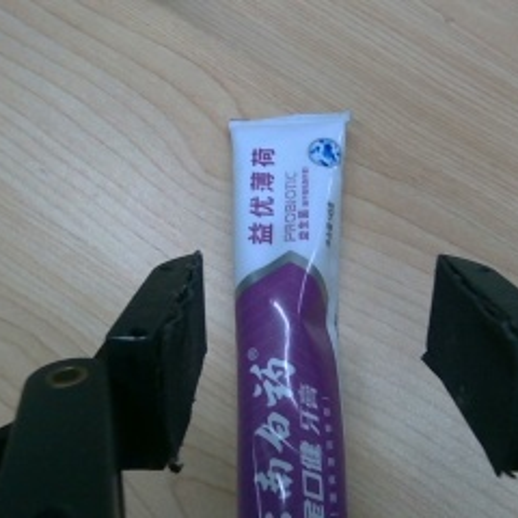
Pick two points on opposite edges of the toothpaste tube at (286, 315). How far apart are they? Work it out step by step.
Actual span: about 3.2 cm
Edge pixels: (236, 317), (335, 314)
Apparent span = sqrt((335 - 236)^2 + (317 - 314)^2) = 99 px
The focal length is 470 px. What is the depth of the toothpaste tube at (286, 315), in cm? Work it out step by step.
Distance from the camera = focal length * actual span / apparent span = 470 * 3.2 / 99 = 15.2 cm
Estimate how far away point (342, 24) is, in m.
0.20
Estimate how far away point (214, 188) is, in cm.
17.6
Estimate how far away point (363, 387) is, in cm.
15.4
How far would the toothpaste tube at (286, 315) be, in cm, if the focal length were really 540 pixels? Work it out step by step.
Distance from the camera = focal length * actual span / apparent span = 540 * 3.2 / 99 = 17.5 cm
